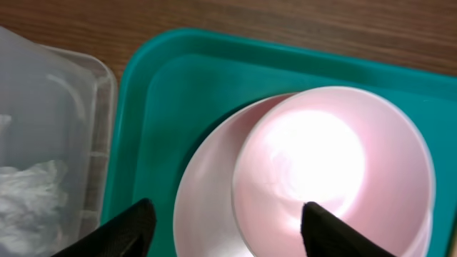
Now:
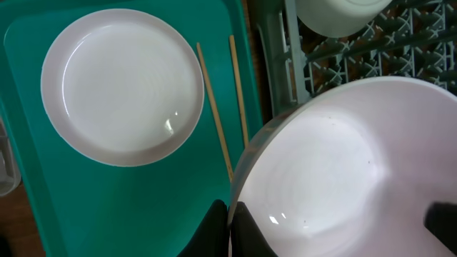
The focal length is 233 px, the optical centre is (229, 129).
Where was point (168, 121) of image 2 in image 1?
out of view
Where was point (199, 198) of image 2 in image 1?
out of view
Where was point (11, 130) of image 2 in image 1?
[106, 212]
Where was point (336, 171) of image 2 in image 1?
out of view
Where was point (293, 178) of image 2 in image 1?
out of view
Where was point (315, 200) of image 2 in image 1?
out of view
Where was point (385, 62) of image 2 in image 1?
out of view
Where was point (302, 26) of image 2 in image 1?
out of view
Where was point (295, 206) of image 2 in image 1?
out of view
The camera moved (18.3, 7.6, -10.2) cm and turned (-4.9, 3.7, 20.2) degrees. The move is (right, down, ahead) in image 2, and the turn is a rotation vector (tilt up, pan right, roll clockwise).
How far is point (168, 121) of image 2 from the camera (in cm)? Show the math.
Match in image 1: out of view, so can't triangulate
Depth by eye ≈ 30.4 cm
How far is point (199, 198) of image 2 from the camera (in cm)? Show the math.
Match in image 1: out of view, so can't triangulate
Depth by eye ≈ 32.6 cm
